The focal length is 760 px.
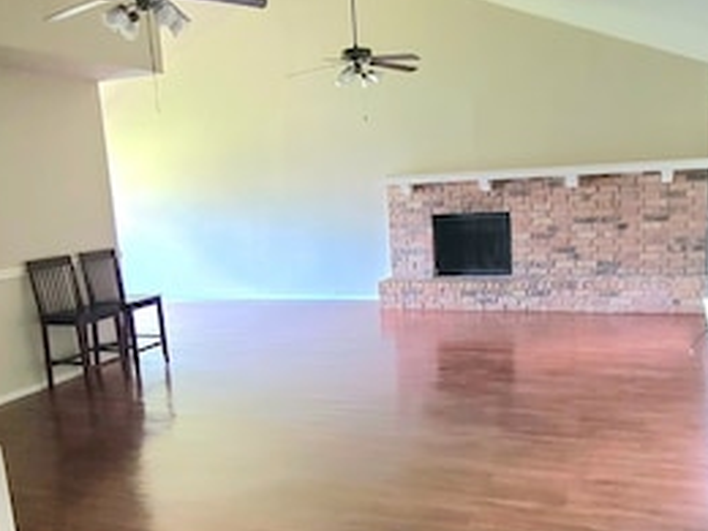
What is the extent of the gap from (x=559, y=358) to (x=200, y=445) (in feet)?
9.42

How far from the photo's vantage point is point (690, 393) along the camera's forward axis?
4664mm

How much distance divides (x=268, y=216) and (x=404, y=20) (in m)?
2.75

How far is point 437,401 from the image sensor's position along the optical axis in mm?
4795

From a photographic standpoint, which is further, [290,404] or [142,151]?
[142,151]

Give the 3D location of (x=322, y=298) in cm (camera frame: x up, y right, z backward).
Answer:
(-41, -38, -920)

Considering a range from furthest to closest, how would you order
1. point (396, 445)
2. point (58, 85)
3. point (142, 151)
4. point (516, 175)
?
point (142, 151)
point (516, 175)
point (58, 85)
point (396, 445)

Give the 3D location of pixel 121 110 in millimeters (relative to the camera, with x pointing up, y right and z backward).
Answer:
(1954, -2957, -9800)

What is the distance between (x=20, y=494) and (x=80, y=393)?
6.27 ft

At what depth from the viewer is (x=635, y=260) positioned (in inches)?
299

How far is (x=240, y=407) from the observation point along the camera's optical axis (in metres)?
4.94

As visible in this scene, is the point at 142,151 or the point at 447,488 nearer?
the point at 447,488

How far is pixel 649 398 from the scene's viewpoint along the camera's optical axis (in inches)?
181

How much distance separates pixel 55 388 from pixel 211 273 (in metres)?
4.13

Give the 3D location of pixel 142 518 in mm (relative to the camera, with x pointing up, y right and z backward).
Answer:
(-1116, -929, -3298)

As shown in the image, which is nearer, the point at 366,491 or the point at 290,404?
the point at 366,491

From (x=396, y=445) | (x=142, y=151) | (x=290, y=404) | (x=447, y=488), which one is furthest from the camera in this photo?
(x=142, y=151)

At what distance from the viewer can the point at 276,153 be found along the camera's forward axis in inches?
358

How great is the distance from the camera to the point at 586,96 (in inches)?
305

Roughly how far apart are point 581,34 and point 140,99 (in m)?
5.31

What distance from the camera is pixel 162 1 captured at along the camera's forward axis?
12.9 feet

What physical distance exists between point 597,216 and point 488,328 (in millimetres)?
1703

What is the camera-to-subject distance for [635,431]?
13.2 ft
